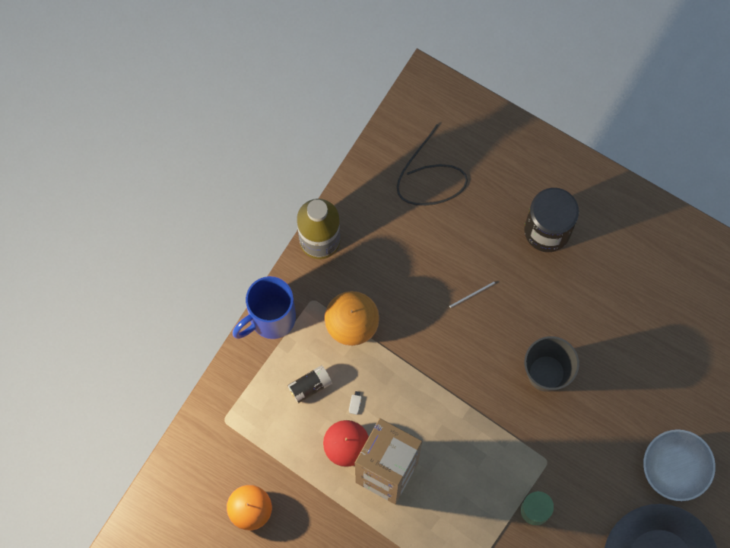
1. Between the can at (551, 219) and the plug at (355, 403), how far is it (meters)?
The plug at (355, 403) and the can at (551, 219) sit about 0.41 m from each other.
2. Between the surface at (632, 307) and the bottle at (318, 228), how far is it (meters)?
The bottle at (318, 228) and the surface at (632, 307) sit about 0.51 m from each other.
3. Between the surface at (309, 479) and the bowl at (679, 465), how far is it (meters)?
The bowl at (679, 465) and the surface at (309, 479) sit about 0.56 m from each other.
